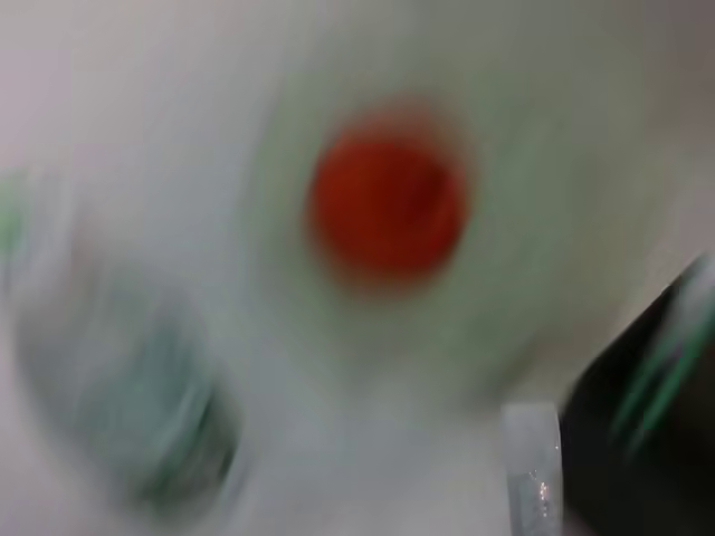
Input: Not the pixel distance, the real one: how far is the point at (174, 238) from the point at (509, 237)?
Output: approximately 19.3 centimetres
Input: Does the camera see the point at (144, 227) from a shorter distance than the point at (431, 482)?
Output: no
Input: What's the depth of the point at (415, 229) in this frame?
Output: approximately 35.2 centimetres
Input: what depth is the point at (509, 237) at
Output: approximately 37.8 centimetres
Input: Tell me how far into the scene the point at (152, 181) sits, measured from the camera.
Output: approximately 41.6 centimetres
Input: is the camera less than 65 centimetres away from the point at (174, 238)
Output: yes
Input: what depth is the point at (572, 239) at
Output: approximately 37.5 centimetres
